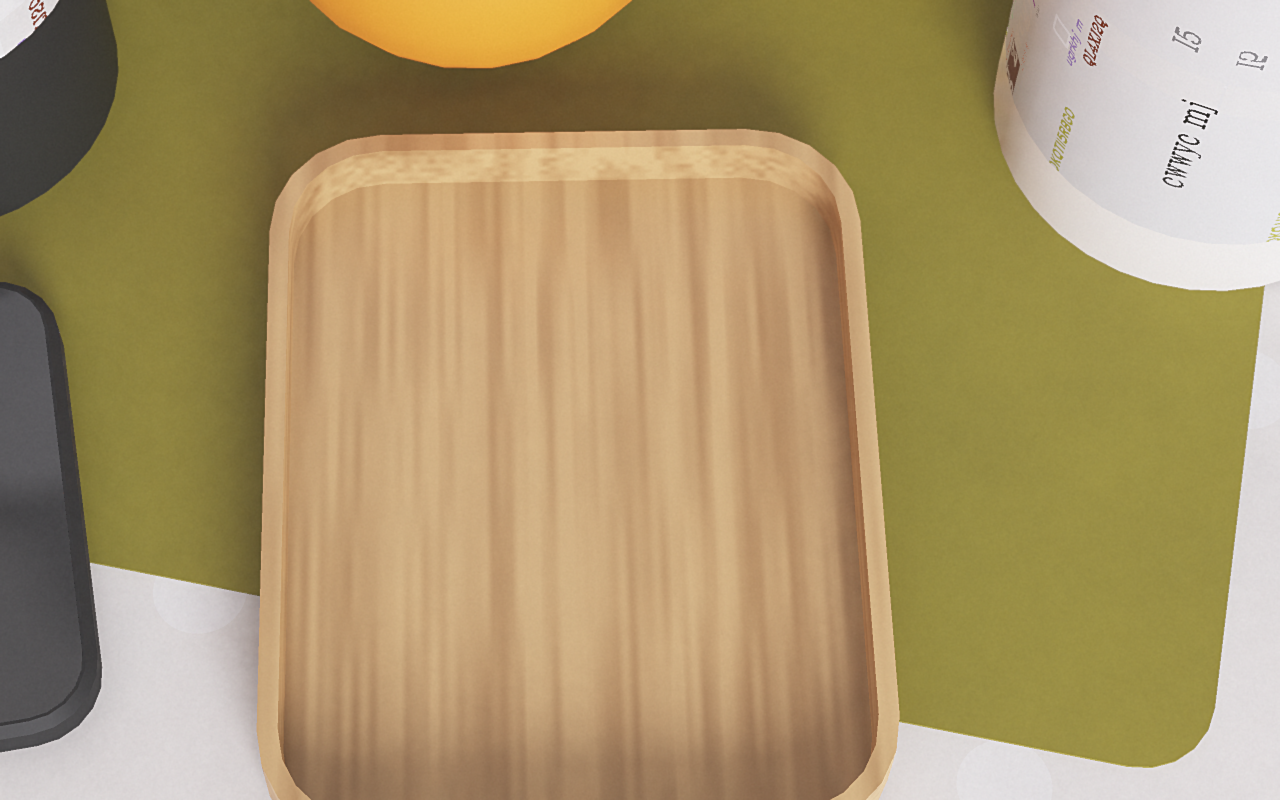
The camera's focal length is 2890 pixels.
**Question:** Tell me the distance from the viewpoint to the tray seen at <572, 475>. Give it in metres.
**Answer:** 0.446 metres

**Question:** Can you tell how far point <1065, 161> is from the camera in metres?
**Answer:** 0.454 metres

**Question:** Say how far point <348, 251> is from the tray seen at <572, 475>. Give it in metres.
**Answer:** 0.053 metres

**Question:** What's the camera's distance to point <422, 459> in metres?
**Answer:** 0.446 metres

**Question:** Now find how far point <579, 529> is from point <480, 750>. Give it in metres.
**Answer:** 0.038 metres

